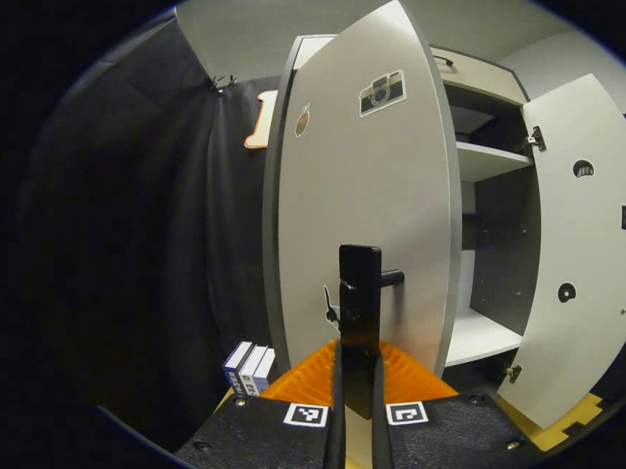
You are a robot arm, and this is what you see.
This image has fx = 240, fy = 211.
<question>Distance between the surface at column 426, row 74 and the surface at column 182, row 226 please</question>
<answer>About 753 mm.</answer>
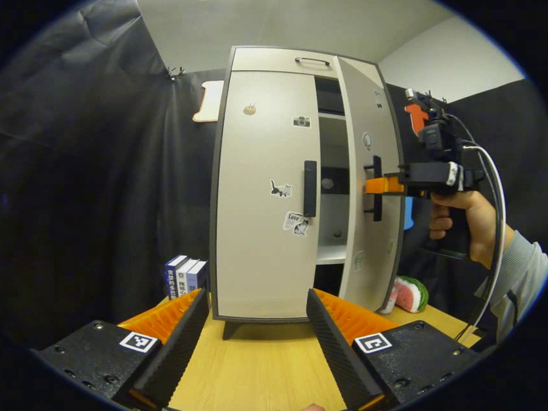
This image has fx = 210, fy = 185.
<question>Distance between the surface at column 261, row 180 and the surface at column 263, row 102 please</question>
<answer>About 243 mm.</answer>
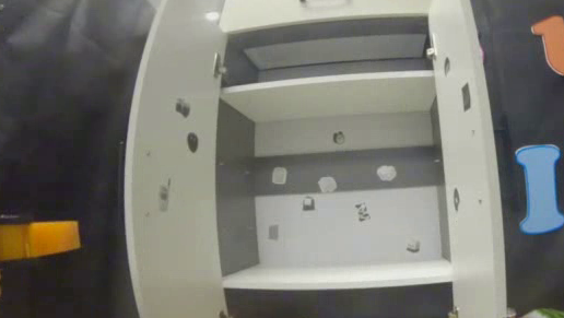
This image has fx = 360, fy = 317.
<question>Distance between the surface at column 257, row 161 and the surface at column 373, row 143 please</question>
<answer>About 321 mm.</answer>
